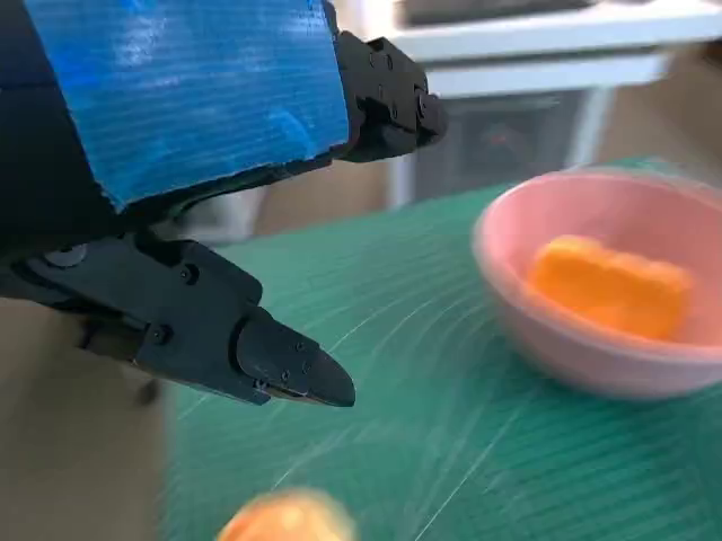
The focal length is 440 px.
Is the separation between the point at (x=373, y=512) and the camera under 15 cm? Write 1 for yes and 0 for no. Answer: 0
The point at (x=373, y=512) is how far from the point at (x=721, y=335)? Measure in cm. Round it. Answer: 26 cm
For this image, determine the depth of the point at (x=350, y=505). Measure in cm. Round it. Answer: 27 cm
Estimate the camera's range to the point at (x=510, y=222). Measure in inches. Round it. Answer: 14 in
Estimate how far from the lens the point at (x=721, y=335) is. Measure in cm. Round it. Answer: 30 cm
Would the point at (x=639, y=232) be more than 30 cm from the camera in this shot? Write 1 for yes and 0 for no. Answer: 1
